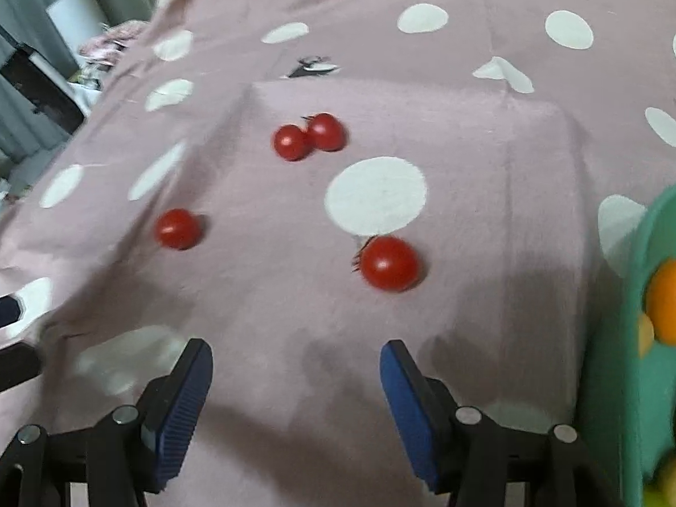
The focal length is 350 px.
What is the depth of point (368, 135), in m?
0.255
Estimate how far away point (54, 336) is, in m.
0.185
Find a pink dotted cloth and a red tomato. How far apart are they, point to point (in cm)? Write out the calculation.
Pink dotted cloth: at (523, 72), depth ~ 25.4 cm
Red tomato: at (178, 229), depth ~ 23.2 cm
Difference across the image ~ 34.4 cm
Depth difference = 25.4 - 23.2 = 2.2 cm
Straight-line distance = sqrt(difference across the image**2 + depth difference**2) = sqrt(34.4**2 + 2.2**2) = 34.5 cm
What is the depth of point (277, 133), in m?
0.259
